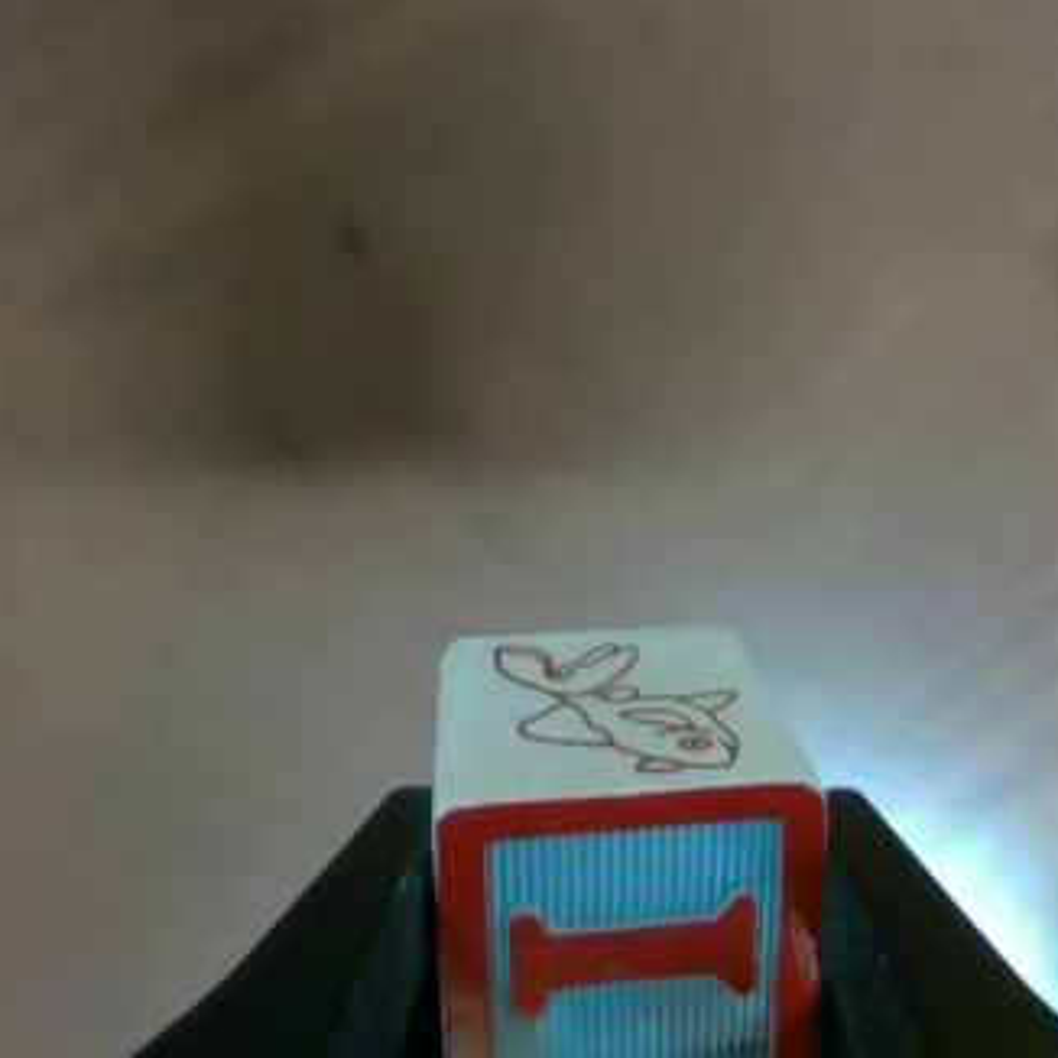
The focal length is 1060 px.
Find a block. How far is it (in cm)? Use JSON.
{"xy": [631, 825], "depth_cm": 7.4}
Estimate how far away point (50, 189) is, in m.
0.181
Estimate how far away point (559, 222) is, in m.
0.186
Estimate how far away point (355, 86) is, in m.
0.183
